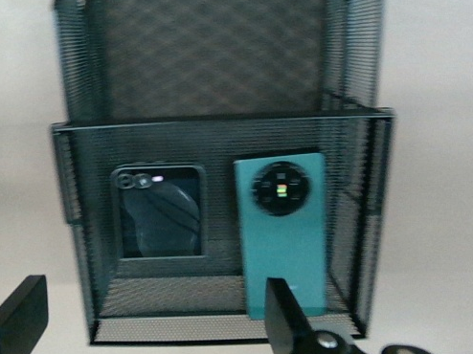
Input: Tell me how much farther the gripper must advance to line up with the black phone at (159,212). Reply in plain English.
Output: Roughly 13.9 centimeters.
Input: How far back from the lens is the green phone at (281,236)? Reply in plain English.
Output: It's roughly 30.0 centimeters from the lens.
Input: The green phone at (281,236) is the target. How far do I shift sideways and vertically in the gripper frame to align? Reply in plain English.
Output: It's 9.1 centimeters right and 2.5 centimeters down in the gripper's frame.
